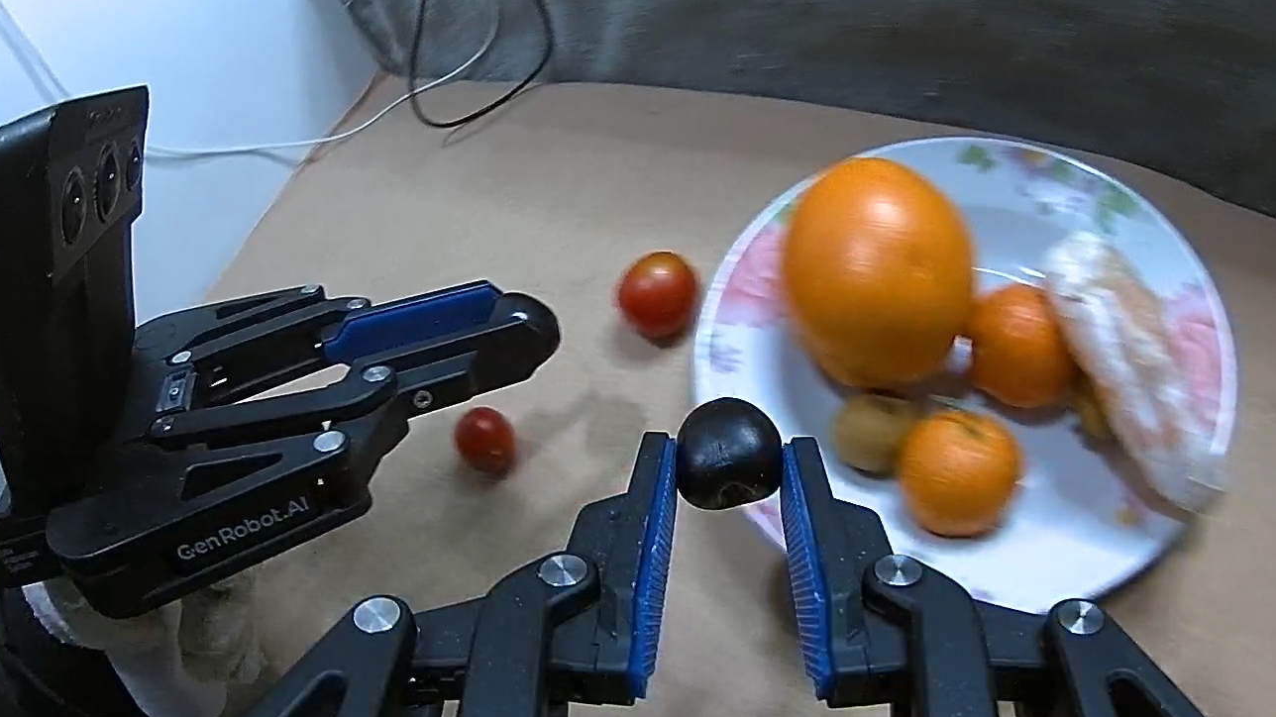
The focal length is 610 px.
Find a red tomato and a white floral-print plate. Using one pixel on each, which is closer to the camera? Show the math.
Red tomato: at (659, 288), depth ≈ 22.6 cm
White floral-print plate: at (1083, 525), depth ≈ 14.1 cm
Compare the depths: 14.1 < 22.6
Closer: white floral-print plate
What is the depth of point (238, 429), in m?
0.105
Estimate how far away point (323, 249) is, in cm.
34.5
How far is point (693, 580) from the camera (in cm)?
17.9
